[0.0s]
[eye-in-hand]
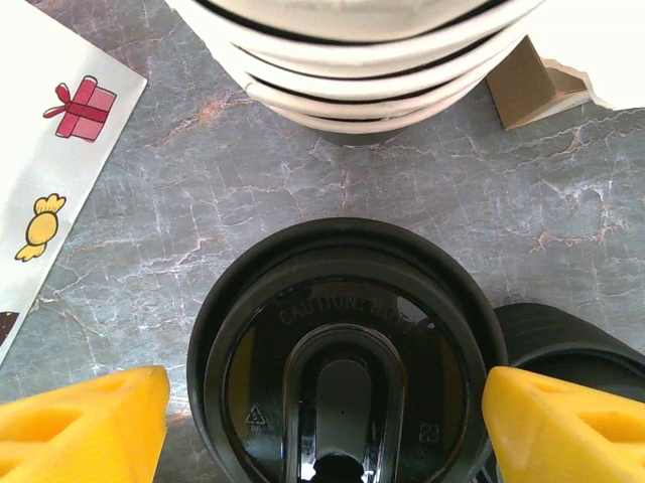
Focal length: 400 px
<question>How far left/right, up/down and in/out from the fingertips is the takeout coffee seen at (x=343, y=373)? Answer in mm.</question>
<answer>Right 4 millimetres, then up 2 millimetres, then forward 3 millimetres</answer>
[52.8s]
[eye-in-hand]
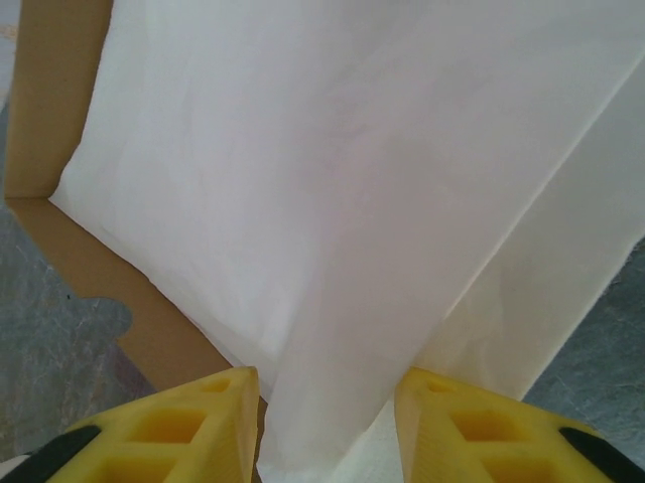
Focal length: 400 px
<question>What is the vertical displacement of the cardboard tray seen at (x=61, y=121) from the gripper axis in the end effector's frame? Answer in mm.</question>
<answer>Up 37 millimetres</answer>
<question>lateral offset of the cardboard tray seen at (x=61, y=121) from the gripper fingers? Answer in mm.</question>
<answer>Left 147 millimetres</answer>
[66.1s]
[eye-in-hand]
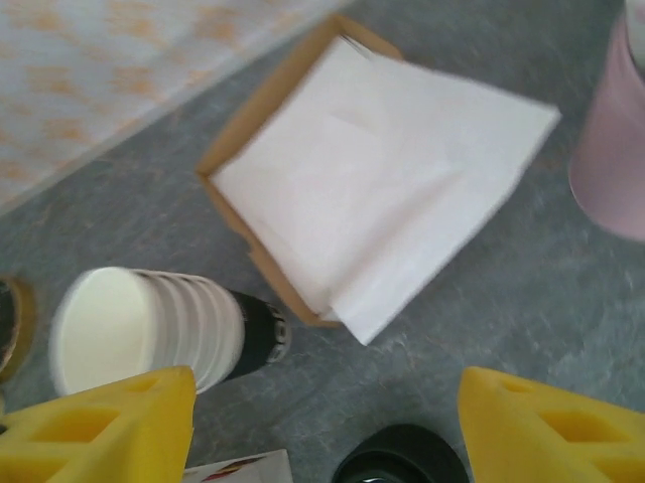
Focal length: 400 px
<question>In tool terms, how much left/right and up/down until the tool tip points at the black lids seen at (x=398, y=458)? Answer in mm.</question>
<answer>Right 47 millimetres, then down 169 millimetres</answer>
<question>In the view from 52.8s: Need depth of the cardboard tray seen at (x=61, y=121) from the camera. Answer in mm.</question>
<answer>Approx. 215 millimetres</answer>
